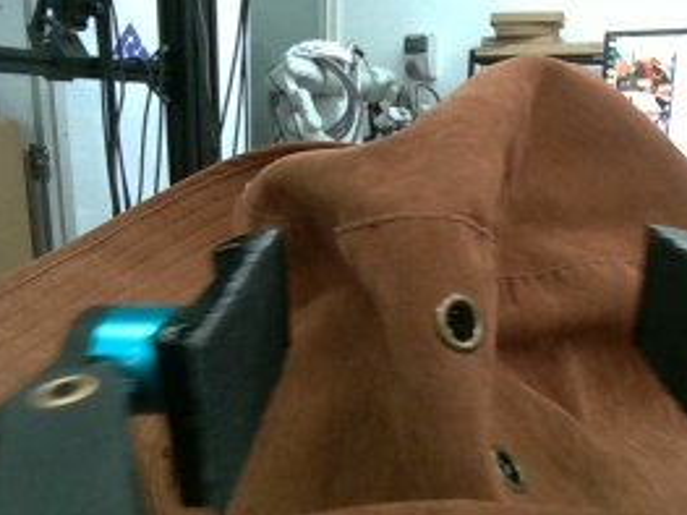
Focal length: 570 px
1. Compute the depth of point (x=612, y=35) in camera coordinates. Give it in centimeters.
136.6 centimeters
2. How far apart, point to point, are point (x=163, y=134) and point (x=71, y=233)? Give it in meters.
0.607 meters
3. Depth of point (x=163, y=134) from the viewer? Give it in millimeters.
1207 millimeters
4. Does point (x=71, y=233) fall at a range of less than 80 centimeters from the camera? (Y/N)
N
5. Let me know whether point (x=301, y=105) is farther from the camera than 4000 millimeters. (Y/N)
N
